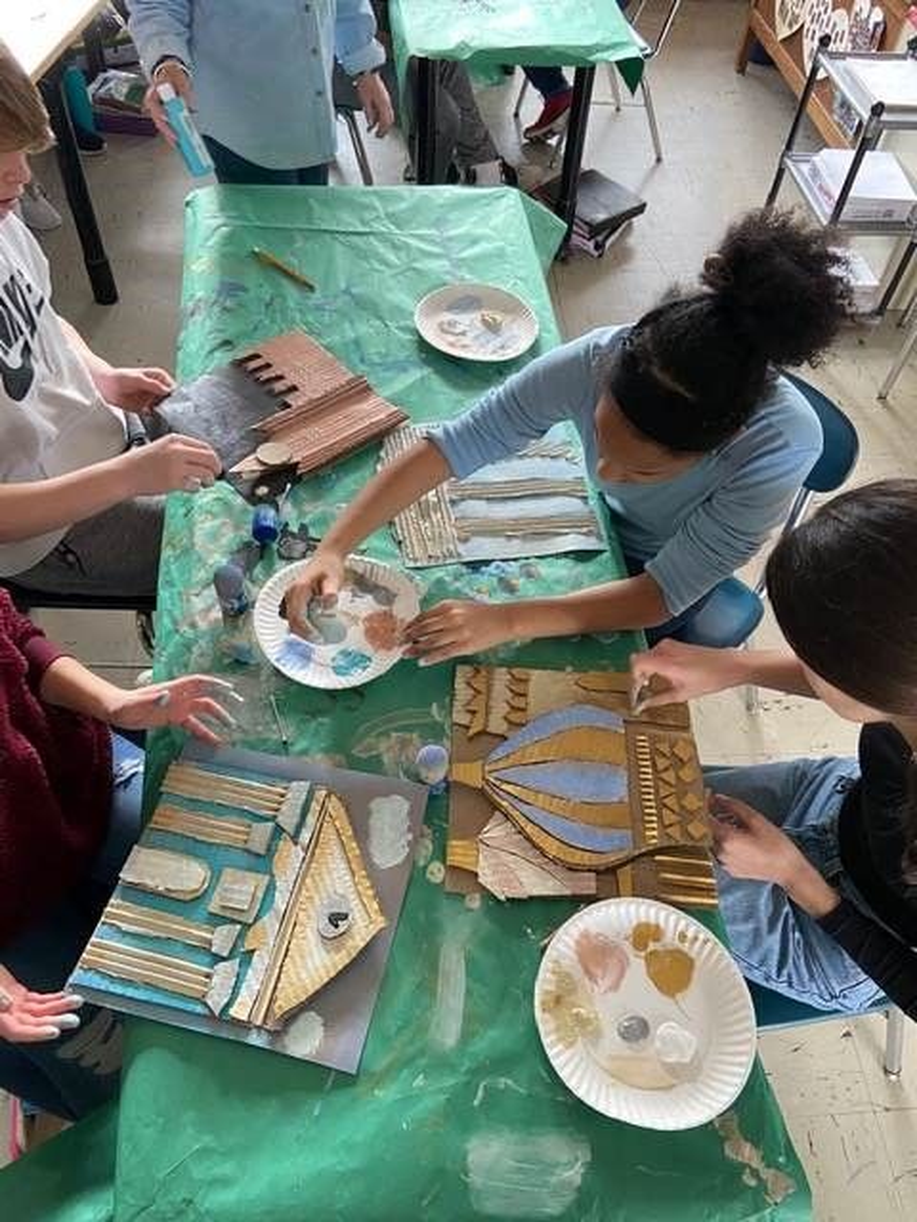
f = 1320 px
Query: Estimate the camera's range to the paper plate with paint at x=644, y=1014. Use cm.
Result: 120.7cm
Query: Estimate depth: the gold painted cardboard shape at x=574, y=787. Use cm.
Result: 132.6cm
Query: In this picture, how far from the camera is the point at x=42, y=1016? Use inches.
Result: 47.5in
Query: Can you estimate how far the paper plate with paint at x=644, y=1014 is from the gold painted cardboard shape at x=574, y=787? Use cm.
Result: 23.3cm
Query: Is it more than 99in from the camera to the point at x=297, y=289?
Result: no
